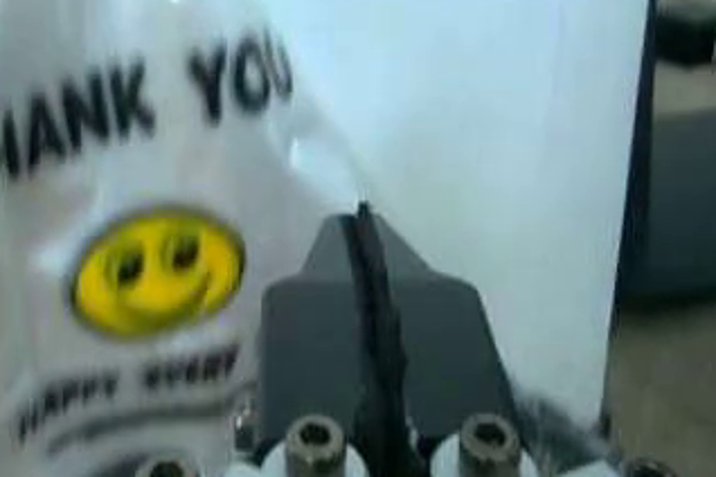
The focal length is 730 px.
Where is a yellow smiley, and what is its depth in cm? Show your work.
Position in the image: (165, 266)
Opposite edges: (77, 273), (242, 273)
Size in pixels = 242 - 77 = 165 px
Actual size: about 10.3 cm
Depth = focal length * actual size / size in pixels = 730 * 10.3 / 165 = 45.6 cm
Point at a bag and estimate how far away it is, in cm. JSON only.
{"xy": [149, 174], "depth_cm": 45.3}
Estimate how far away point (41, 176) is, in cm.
42.8
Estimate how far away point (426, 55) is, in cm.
55.9
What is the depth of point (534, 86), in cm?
63.1
